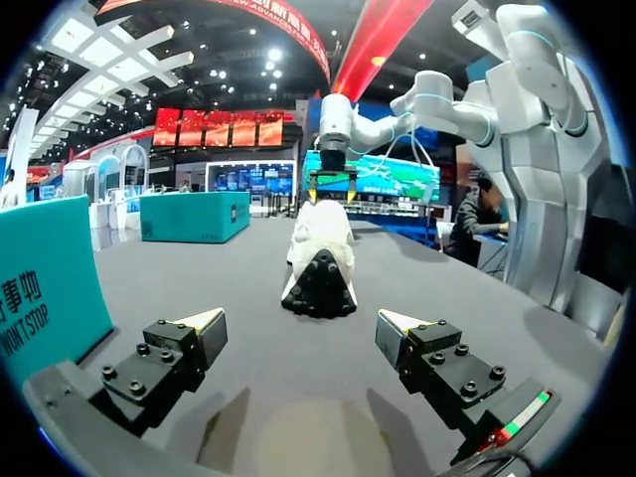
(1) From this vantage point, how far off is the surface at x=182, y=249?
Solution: 0.45 m
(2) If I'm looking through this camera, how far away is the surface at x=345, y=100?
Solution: 0.55 m
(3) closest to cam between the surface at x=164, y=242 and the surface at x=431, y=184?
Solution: the surface at x=164, y=242
